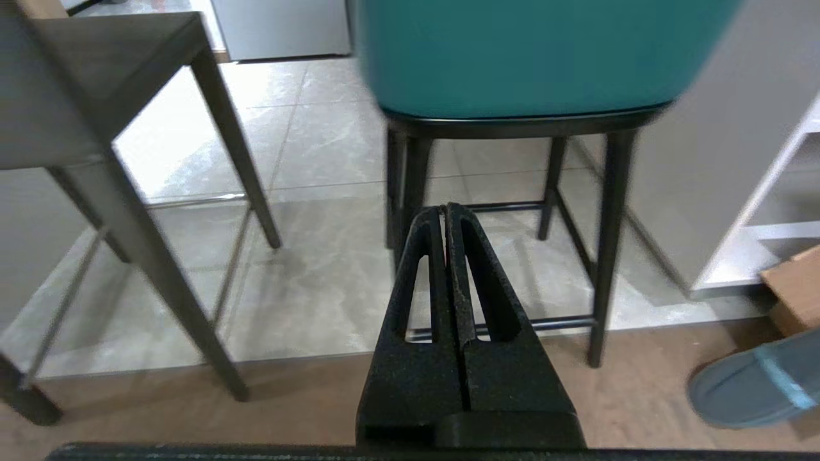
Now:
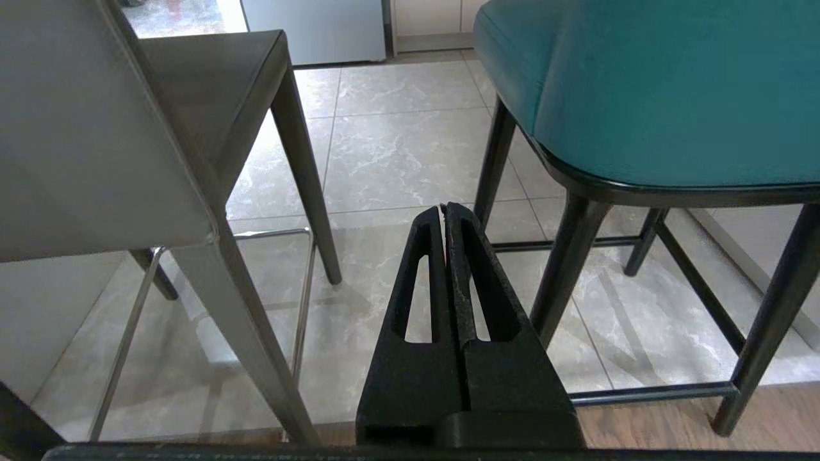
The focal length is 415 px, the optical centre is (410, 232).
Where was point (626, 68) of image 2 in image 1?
[381, 21]
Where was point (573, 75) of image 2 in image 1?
[361, 31]
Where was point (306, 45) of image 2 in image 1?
[269, 39]
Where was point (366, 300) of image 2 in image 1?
[301, 261]
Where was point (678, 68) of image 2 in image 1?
[409, 19]
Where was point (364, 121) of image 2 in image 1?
[322, 109]
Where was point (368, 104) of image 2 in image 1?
[328, 93]
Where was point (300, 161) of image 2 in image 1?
[226, 129]
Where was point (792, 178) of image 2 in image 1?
[540, 112]
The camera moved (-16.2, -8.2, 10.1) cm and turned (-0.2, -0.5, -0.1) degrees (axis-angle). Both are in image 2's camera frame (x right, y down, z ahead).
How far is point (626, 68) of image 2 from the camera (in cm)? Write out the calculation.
In image 1: (381, 21)
Lens distortion: small
Without the rotation = (381, 21) rotated by (0.2, 0.5, 0.1) degrees = (385, 19)
Parallax in x = 385 − 626 = -241 px
Pixels from centre = 385 − 410 = -25 px
Depth = (focal length × move right − pixels from centre × move ahead) / parallax = (415 × (-16.2) − (-25) × 10.1) / (-241) = (-6723 − (-252.5)) / (-241) = -6470.5 / (-241) = 26.8 cm
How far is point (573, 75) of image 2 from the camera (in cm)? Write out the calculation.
In image 1: (361, 31)
Lens distortion: small
Without the rotation = (361, 31) rotated by (0.2, 0.5, 0.1) degrees = (365, 29)
Parallax in x = 365 − 573 = -208 px
Pixels from centre = 365 − 410 = -45 px
Depth = (focal length × move right − pixels from centre × move ahead) / parallax = (415 × (-16.2) − (-45) × 10.1) / (-208) = (-6723 − (-454.5)) / (-208) = -6268.5 / (-208) = 30.1 cm
